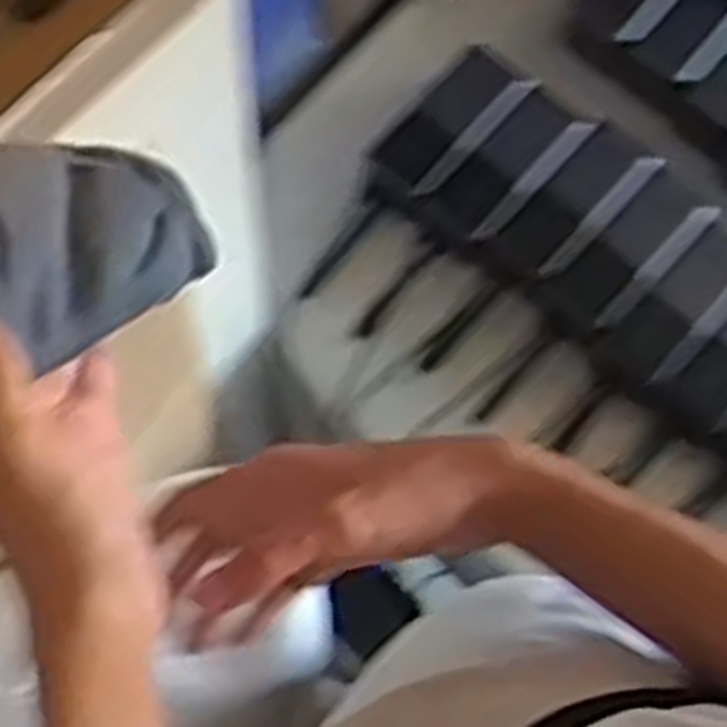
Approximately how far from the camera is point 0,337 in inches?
16.77

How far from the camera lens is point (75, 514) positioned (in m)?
0.407

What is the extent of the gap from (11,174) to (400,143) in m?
0.545

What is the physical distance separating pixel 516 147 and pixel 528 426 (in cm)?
19.9

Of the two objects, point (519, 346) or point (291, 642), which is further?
point (519, 346)

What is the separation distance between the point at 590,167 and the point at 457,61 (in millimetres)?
124

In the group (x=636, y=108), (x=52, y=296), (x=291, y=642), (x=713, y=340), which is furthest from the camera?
(x=636, y=108)

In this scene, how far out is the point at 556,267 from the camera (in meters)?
0.957

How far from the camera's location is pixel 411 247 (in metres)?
1.014

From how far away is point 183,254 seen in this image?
20.19 inches

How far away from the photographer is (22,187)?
0.500 metres

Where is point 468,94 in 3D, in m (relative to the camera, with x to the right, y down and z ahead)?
(0.075, -0.194, 1.016)

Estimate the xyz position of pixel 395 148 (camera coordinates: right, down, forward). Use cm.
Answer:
(2.3, -15.6, 102.1)

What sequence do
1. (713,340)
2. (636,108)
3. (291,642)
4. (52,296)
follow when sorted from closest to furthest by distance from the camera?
(52,296)
(291,642)
(713,340)
(636,108)

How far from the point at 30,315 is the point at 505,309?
1.912ft

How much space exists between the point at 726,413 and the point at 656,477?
0.067 metres

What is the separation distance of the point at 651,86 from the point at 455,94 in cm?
15.0

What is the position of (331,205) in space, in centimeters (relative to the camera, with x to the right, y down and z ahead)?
(-2.3, -11.3, 99.8)

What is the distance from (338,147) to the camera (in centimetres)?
99.0

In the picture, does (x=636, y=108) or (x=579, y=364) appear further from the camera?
(x=636, y=108)

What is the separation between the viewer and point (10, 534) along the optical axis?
1.370 feet

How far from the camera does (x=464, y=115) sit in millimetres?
1010
